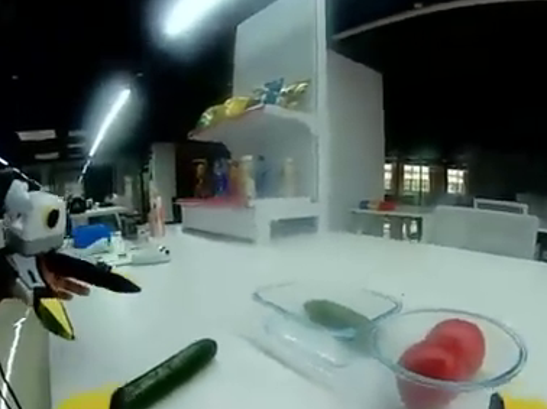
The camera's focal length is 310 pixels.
Q: The surface at 382,25 is how far from the camera in feet? Round it. Leave out the unit.
A: 9
Q: closer to camera: the surface at 93,188 or the surface at 353,22?
A: surface at 353,22
Q: How far does the surface at 407,210 lie from the point of view of this shot in feet? Round it. Leave out the unit.
A: 9
Q: distance camera the surface at 356,161
In feet, please. Round it. Leave out the unit.
A: 11
Q: distance camera the surface at 203,22
In feet, please. Round it. Leave out the unit.
A: 10
